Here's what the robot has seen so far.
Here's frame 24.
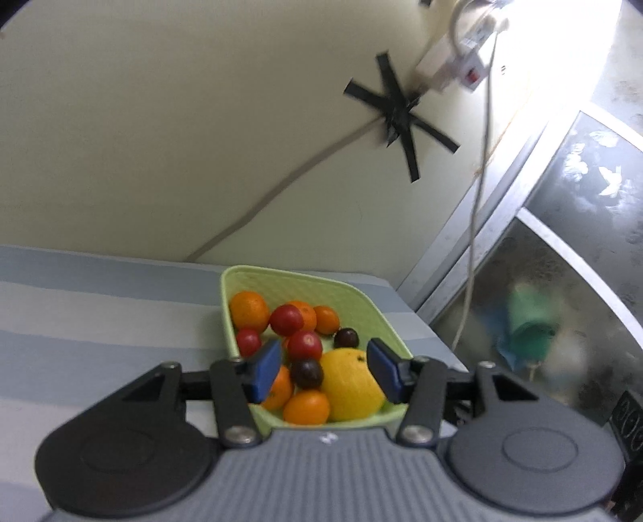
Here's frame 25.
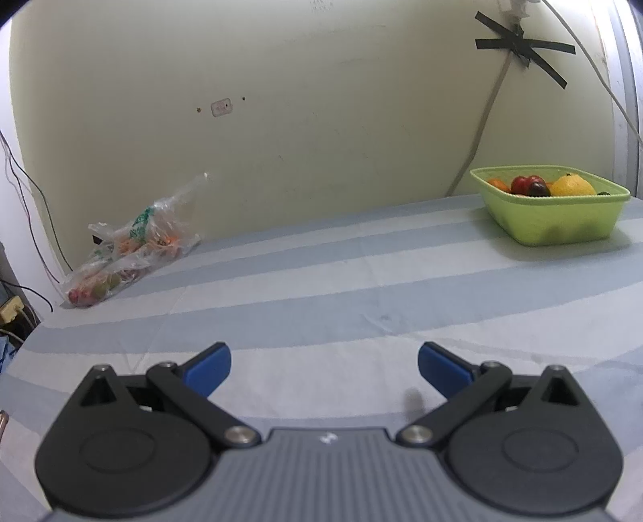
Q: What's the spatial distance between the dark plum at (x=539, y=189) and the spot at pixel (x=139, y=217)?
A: About 56.7 centimetres
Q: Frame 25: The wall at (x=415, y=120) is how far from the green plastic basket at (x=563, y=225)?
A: About 27.2 centimetres
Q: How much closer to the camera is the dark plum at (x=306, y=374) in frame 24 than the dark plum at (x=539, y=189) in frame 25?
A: 4.2 centimetres
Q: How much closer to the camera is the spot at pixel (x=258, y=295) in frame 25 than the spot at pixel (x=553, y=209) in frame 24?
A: 13.3 centimetres
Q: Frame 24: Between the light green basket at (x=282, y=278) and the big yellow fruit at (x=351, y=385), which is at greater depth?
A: The light green basket
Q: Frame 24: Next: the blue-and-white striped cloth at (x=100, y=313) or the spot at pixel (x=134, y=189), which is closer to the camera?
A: The blue-and-white striped cloth at (x=100, y=313)
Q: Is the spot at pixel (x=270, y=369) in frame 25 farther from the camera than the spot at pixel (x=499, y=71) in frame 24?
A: No
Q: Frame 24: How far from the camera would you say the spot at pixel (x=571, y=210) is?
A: About 38.6 centimetres
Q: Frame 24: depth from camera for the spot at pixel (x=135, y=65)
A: About 16.2 centimetres
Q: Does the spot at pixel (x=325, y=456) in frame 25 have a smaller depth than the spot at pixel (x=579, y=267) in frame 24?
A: Yes
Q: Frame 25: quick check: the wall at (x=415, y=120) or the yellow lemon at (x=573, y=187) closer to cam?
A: The yellow lemon
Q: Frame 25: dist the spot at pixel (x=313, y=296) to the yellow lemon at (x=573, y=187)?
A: About 28.0 centimetres
